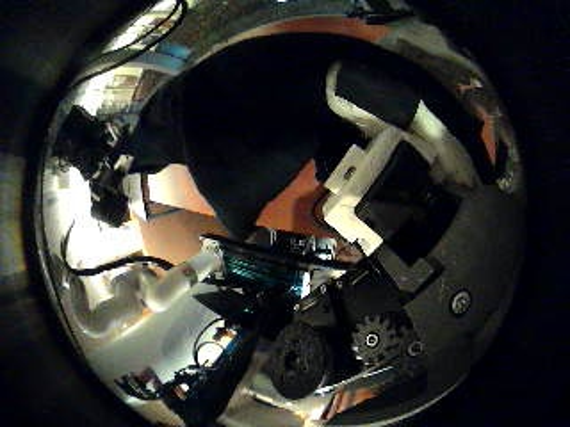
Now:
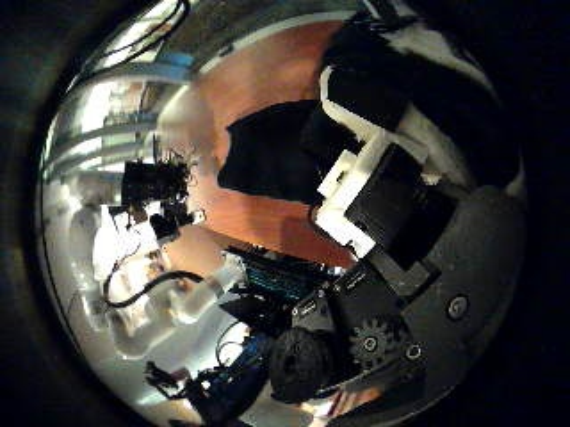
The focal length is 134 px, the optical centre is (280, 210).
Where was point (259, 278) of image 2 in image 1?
[237, 266]
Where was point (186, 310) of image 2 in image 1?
[155, 296]
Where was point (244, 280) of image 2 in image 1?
[222, 269]
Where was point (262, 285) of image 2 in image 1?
[241, 274]
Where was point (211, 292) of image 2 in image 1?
[183, 279]
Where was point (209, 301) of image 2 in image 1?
[181, 289]
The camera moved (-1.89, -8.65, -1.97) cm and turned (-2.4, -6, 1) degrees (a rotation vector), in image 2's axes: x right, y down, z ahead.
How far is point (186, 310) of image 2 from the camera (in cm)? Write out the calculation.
Same point in image 1: (155, 296)
Lens distortion: too large to triangulate
Depth: about 32.1 cm
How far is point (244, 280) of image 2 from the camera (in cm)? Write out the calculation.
Same point in image 1: (222, 269)
Lens distortion: too large to triangulate
Depth: about 56.4 cm
